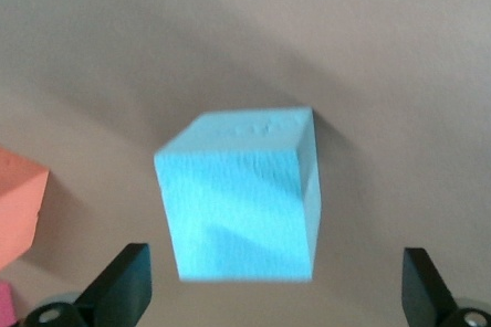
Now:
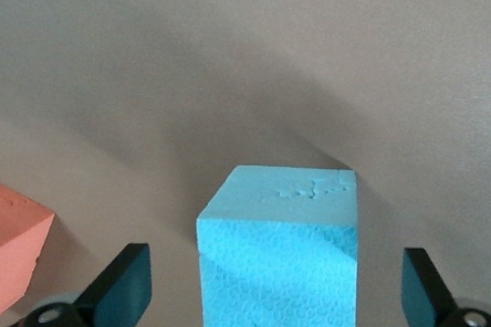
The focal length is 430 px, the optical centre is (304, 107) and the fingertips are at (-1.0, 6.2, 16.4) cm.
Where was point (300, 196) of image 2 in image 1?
[254, 133]
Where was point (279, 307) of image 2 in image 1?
[236, 228]
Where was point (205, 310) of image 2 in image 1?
[173, 238]
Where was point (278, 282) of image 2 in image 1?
[232, 206]
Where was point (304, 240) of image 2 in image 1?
[252, 167]
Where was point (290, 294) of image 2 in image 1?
[244, 216]
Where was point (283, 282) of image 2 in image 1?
[237, 205]
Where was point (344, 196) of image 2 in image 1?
[295, 129]
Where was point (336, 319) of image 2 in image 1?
[289, 234]
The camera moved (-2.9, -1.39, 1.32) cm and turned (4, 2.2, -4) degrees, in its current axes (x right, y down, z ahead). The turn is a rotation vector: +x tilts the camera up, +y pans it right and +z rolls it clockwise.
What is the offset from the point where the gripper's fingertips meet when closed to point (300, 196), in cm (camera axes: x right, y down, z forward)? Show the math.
Same point in image 1: (254, 133)
Lens distortion: small
With the camera's turn undone = (254, 133) rotated by (-4, -2.2, 4) degrees = (234, 159)
Shift in x = 234 - 300 = -66 px
Pixels from centre = 234 - 304 = -70 px
Depth = (focal length · move right - pixels from centre · move ahead) / shift = (430 · (-2.9) - (-70) · 1.32) / (-66) = (-1247 - (-92.4)) / (-66) = -1154.6 / (-66) = 17.5 cm
Right of the camera = (x - centre x) · depth / focal length = (300 - 304) · 17.5 / 430 = -0.2 cm
Down from the camera = (y - centre y) · depth / focal length = (196 - 107) · 17.5 / 430 = 3.6 cm
From the fingertips = (right, down, depth) - fingertips = (-0.2, 3.6, 17.5) - (-1.0, 6.2, 16.4) = (0.8, -2.6, 1.1) cm
Between the fingers? no
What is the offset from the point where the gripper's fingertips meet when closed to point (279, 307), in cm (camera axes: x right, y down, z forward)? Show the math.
Same point in image 1: (236, 228)
Lens distortion: small
With the camera's turn undone = (236, 228) rotated by (-4, -2.2, 4) degrees = (208, 256)
Shift in x = 208 - 279 = -71 px
Pixels from centre = 208 - 304 = -96 px
Depth = (focal length · move right - pixels from centre · move ahead) / shift = (430 · (-2.9) - (-96) · 1.32) / (-71) = (-1247 - (-126.72)) / (-71) = -1120.28 / (-71) = 15.8 cm
Right of the camera = (x - centre x) · depth / focal length = (279 - 304) · 15.8 / 430 = -0.9 cm
Down from the camera = (y - centre y) · depth / focal length = (307 - 107) · 15.8 / 430 = 7.3 cm
From the fingertips = (right, down, depth) - fingertips = (-0.9, 7.3, 15.8) - (-1.0, 6.2, 16.4) = (0.1, 1.1, -0.6) cm
Between the fingers? maybe
